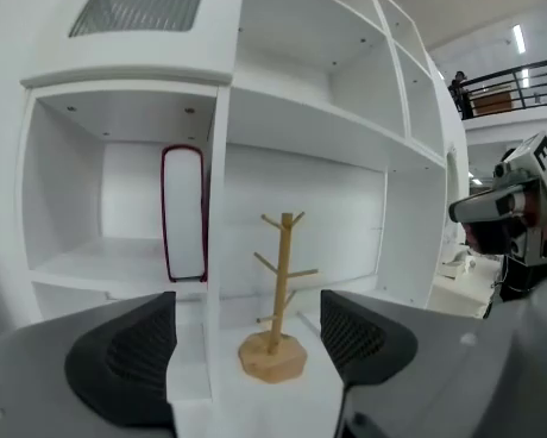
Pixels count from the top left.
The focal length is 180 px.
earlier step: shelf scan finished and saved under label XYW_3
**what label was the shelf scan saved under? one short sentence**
the shelf scan was saved under label XYW_3.

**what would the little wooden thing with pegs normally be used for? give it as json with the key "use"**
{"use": "hanging things like mugs or jewelry"}

**Let me check the distance from the spot at 201,216 to the book at 183,213. Use a full sentence.**
The spot at 201,216 and the book at 183,213 are 0.8 inches apart.

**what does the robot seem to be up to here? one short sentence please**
it seems to be reaching toward a small wooden rack with pegs on a white shelf.

**Compared with the spot at 233,376, is the spot at 201,216 closer to the camera? (yes/no)**
yes

**Report the depth value at the spot at 312,100. Use a full sentence.**
The range from the camera to the spot at 312,100 is 9.0 inches.

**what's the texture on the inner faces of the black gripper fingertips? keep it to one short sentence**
they're covered in fine ridges.

